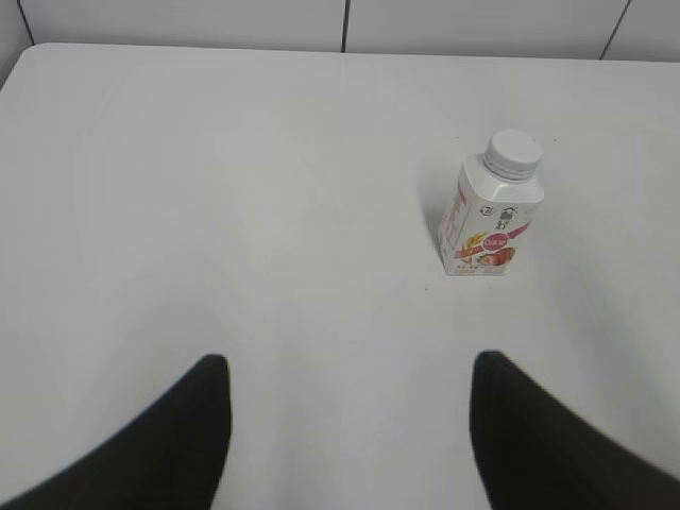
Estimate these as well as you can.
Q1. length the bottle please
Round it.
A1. Roughly 12 centimetres

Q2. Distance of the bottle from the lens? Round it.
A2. Roughly 37 centimetres

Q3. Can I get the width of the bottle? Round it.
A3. Roughly 6 centimetres

